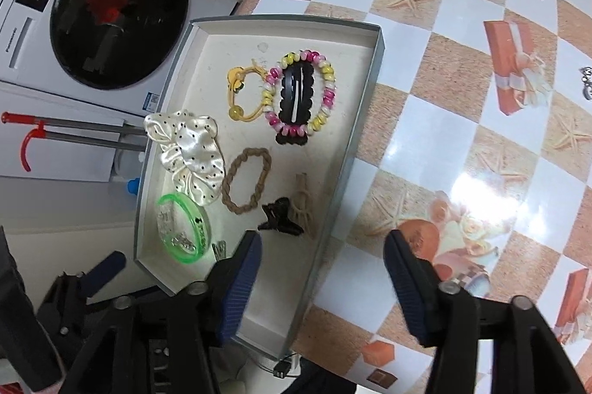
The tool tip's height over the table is 8.7 centimetres.
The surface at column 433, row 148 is 0.0 centimetres above the table.
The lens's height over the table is 21.3 centimetres.
